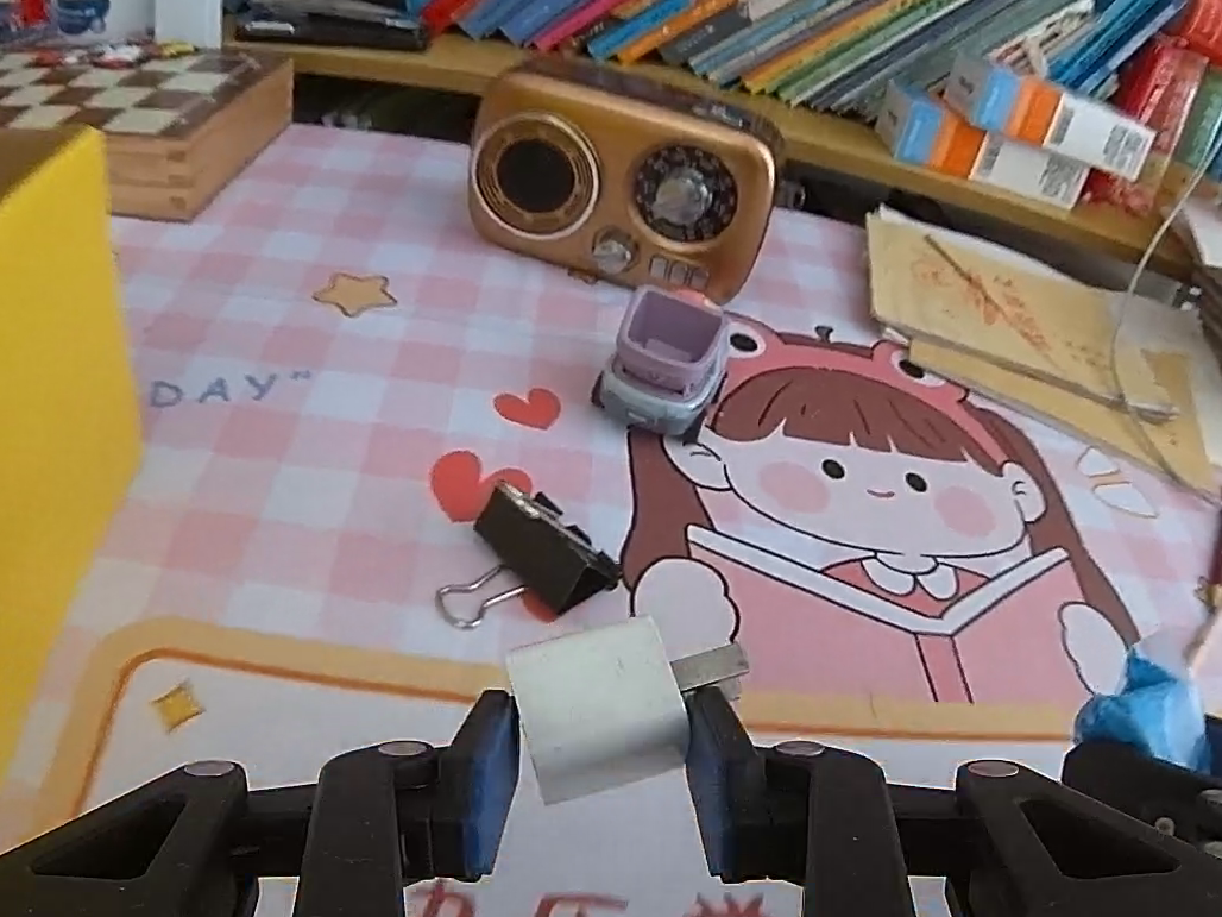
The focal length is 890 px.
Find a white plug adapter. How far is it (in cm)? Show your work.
Pixel: (599, 722)
Endpoints: (613, 624), (656, 776)
Apparent size = sqrt((656 - 613)**2 + (776 - 624)**2) = 158 px
True size ~ 2.6 cm
Distance from the camera = focal length * true size / apparent size = 890 * 2.6 / 158 = 14.6 cm
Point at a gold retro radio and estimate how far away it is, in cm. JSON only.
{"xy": [625, 184], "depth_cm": 36.4}
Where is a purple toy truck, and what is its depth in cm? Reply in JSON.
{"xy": [667, 371], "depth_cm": 30.2}
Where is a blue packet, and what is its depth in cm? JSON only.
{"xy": [1137, 709], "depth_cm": 17.4}
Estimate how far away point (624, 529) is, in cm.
28.8
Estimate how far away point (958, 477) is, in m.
0.346
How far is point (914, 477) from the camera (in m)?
0.340
